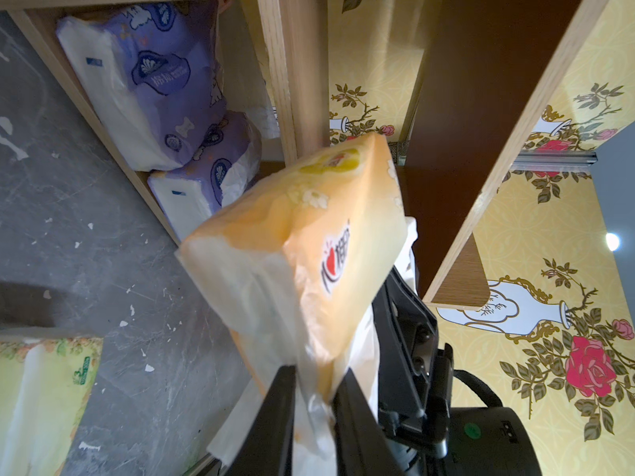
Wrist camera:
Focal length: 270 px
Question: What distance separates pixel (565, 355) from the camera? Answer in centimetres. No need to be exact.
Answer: Depth: 68cm.

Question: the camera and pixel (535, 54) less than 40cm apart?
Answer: yes

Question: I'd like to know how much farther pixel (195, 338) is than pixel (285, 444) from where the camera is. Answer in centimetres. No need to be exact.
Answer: Pixel (195, 338) sits 32cm further back.

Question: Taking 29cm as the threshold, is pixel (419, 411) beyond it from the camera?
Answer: no

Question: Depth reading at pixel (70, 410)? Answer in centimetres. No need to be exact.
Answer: That's 16cm.

